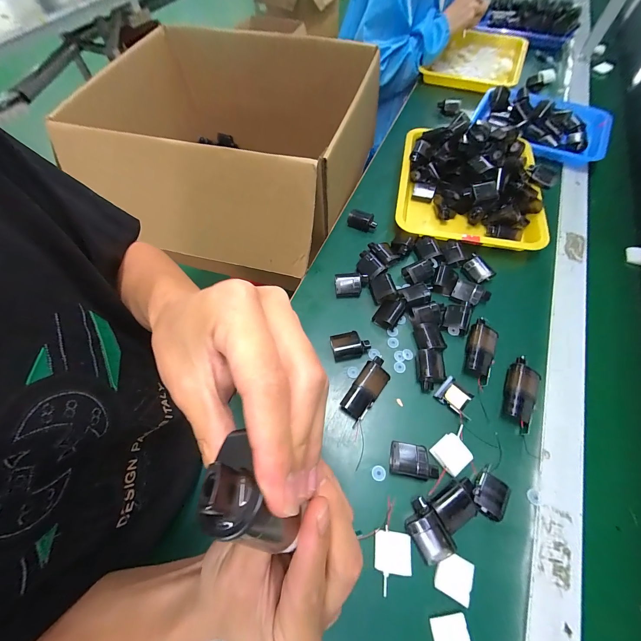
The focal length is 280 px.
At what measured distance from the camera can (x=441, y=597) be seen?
28.7cm

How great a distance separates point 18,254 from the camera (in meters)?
0.18

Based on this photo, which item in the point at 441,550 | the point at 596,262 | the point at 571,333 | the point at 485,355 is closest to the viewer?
the point at 441,550

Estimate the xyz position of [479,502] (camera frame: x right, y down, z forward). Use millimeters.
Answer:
(181, 207, 315)

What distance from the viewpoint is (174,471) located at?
0.995 feet

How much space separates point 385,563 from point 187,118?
3.706ft

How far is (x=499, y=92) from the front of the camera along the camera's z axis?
27.74 inches

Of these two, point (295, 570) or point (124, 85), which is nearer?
point (295, 570)

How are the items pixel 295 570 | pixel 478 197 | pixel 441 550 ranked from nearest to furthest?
1. pixel 295 570
2. pixel 441 550
3. pixel 478 197

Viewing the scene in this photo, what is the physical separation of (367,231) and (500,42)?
1.03 metres

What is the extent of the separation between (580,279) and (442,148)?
0.36m

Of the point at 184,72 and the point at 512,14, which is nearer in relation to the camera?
the point at 184,72

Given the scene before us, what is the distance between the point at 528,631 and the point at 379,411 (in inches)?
9.87

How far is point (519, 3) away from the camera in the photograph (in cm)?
108.8

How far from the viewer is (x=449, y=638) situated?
0.895ft

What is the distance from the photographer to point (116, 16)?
149.6 centimetres

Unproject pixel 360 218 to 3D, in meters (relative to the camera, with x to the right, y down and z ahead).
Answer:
(0.077, -0.197, 0.536)

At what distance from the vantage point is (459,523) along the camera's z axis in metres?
0.32

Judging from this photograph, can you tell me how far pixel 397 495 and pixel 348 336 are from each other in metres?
0.21

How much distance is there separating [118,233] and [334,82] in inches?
27.18

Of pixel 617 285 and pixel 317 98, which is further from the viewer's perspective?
pixel 317 98

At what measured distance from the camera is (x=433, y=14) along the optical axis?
814mm

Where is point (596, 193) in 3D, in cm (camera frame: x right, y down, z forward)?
(59.6, -27.4, 59.9)
